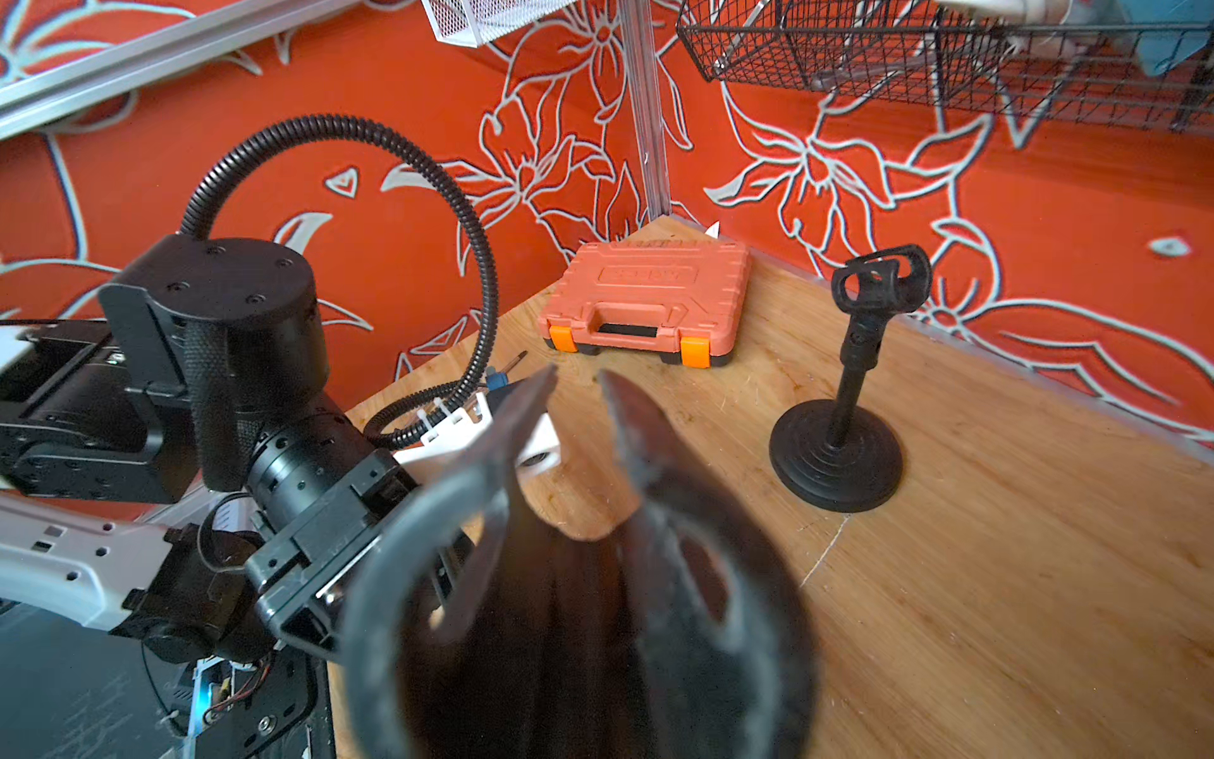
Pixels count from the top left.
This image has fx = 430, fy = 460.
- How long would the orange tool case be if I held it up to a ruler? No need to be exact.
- approximately 0.27 metres
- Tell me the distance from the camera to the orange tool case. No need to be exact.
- approximately 0.58 metres
